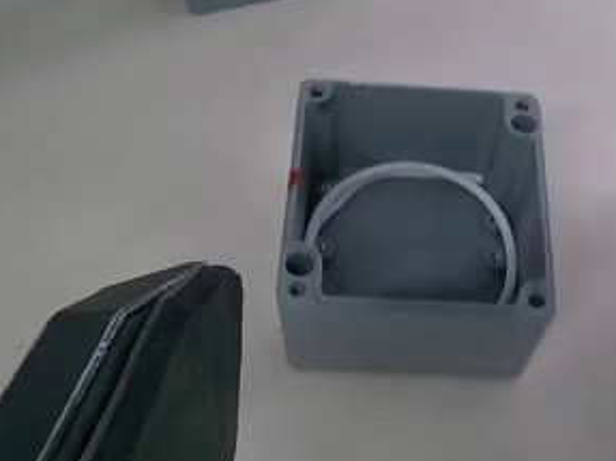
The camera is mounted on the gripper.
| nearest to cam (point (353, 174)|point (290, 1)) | point (353, 174) |
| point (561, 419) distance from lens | 22 cm |
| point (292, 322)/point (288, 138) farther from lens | point (288, 138) |
